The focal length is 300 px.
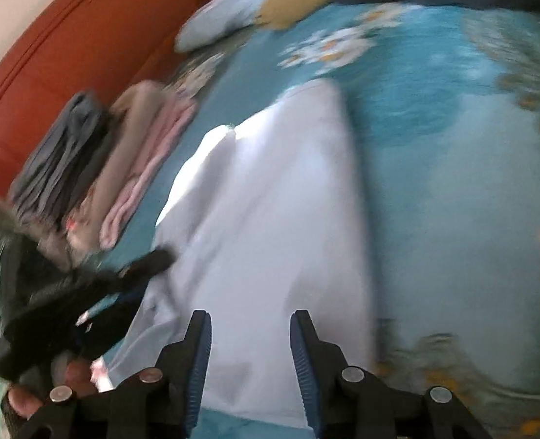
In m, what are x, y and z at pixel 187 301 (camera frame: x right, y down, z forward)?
(-0.063, 0.063, 0.218)

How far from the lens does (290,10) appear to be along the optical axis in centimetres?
44.6

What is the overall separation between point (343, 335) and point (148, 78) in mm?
1124

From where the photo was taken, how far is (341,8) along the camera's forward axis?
389 mm

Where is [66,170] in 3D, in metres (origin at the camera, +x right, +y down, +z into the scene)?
(-0.344, -0.091, 0.422)

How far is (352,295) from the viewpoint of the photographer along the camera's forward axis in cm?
14.5

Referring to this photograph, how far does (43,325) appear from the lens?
0.532ft

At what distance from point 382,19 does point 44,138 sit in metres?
0.54

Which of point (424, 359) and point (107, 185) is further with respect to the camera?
point (107, 185)

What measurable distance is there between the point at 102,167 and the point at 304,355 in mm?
486

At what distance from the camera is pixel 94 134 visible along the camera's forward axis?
1.410 ft

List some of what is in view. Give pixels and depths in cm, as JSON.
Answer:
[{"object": "red headboard", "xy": [93, 37], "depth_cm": 80.0}, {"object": "pale garment", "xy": [274, 218], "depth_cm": 19.7}]

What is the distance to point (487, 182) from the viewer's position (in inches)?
5.18

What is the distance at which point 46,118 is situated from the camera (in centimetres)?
76.3

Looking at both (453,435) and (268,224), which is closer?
(453,435)

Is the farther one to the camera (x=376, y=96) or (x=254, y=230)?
(x=376, y=96)

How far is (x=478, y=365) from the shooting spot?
0.311ft

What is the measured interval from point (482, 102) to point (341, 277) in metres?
0.15
